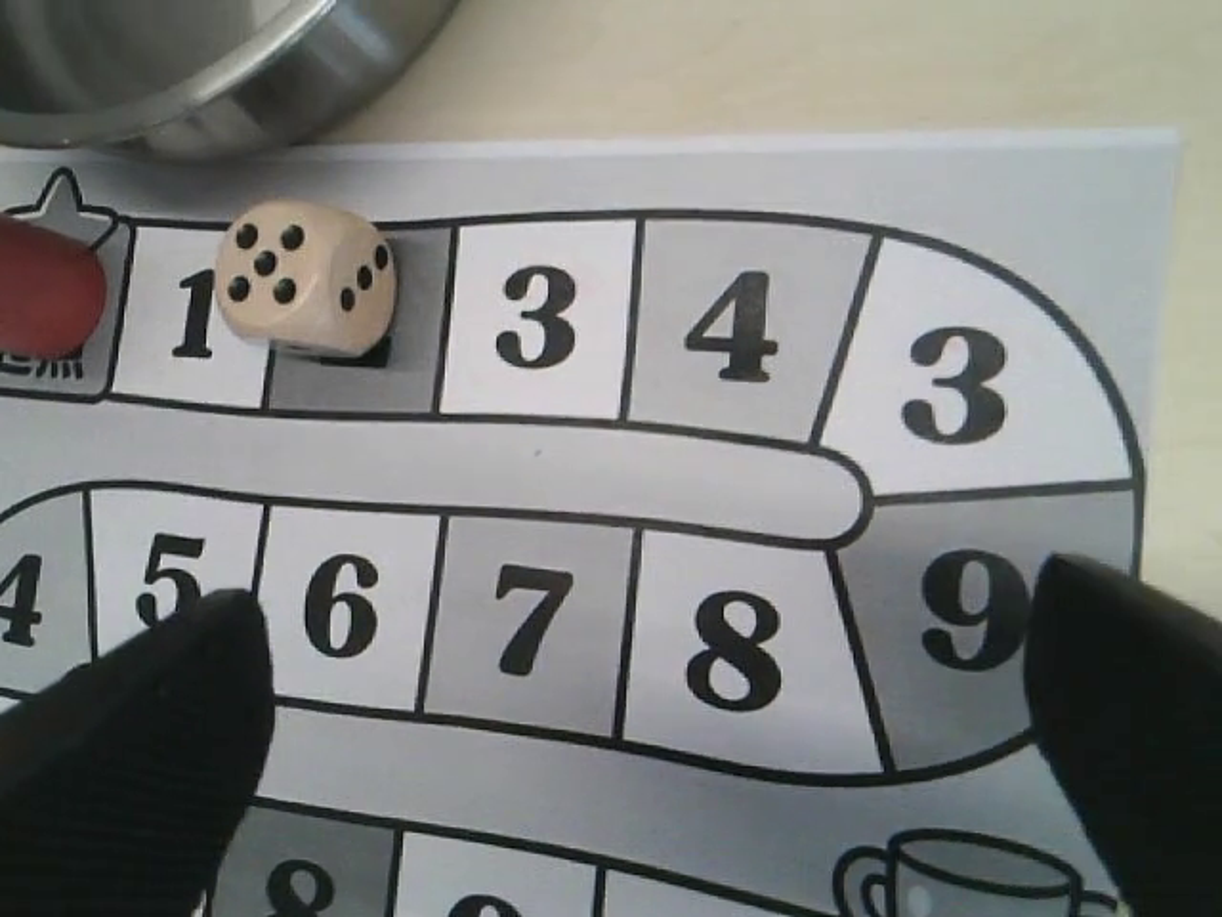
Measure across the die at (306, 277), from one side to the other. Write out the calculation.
True size ≈ 3.1 cm
Edge pixels: (292, 347), (321, 205)
Apparent size = √((321 - 292)² + (347 - 205)²) = 145 px
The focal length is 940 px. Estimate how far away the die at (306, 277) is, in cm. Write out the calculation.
Depth = focal length · true size / apparent size = 940 · 3.1 / 145 = 20.1 cm
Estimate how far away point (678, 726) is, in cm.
18.9
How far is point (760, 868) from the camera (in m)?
0.181
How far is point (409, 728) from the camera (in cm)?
20.6
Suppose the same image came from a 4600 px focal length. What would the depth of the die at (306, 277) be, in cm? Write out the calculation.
Depth = focal length · true size / apparent size = 4600 · 3.1 / 145 = 98.3 cm
